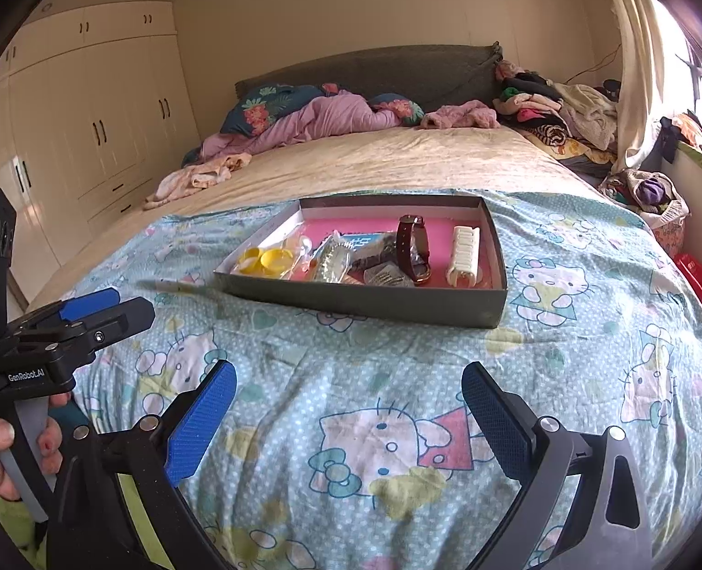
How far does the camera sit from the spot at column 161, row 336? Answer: 10.8in.
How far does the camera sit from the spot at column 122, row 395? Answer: 8.4in.
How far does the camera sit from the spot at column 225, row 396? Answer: 3.9in.
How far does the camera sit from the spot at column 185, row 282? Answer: 13.2in.
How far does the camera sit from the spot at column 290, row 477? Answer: 6.0in.
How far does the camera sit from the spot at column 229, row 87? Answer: 79.7in.
